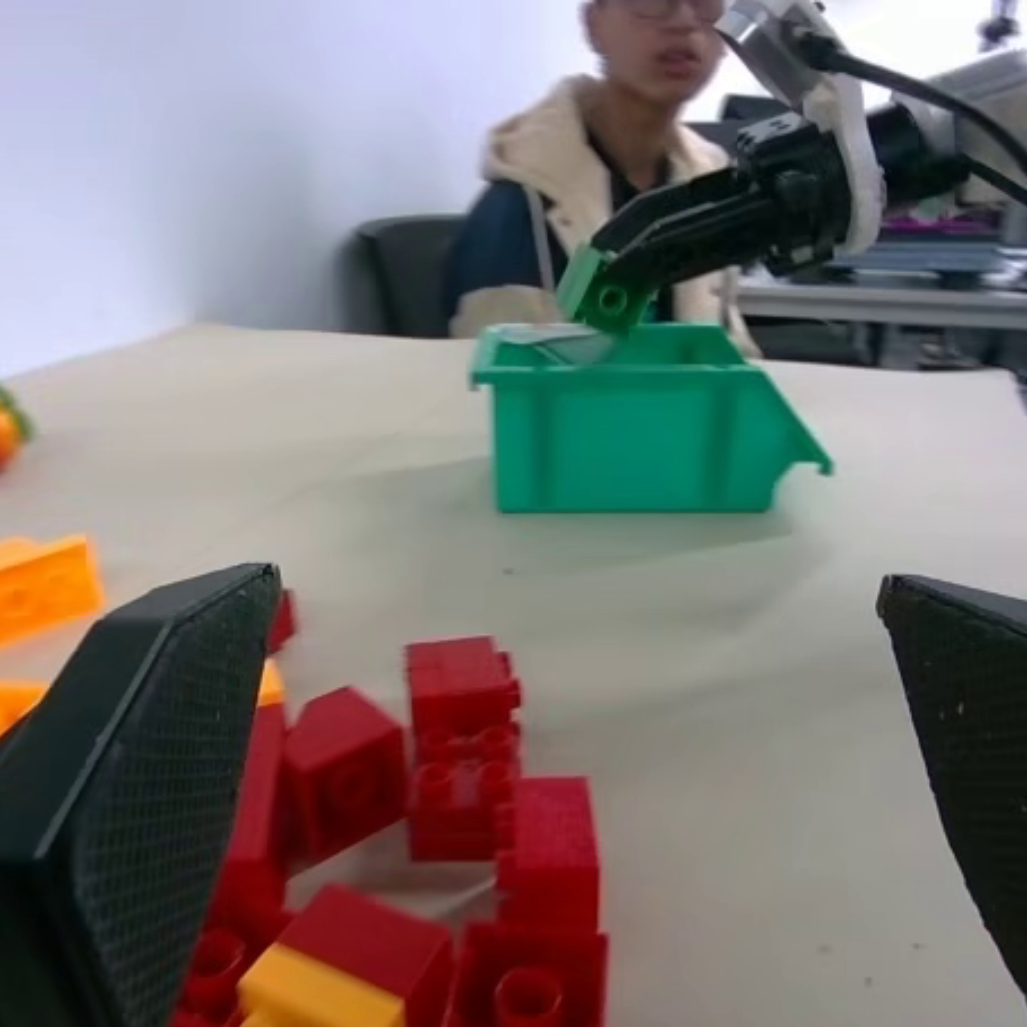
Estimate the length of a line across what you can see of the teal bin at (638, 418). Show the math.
Physical span ≈ 14.4 cm
Edge pixels: (494, 418), (797, 418)
Span in the image = 797 − 494 = 303 px
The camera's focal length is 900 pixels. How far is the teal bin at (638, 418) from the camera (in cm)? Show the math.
Distance = focal length × physical span / span in the image = 900 × 14.4 / 303 = 42.8 cm
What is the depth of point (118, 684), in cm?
6.9
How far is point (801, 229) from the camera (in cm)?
37.0
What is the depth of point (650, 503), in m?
0.450
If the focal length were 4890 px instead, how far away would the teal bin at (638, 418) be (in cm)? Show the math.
Distance = focal length × physical span / span in the image = 4890 × 14.4 / 303 = 232.4 cm
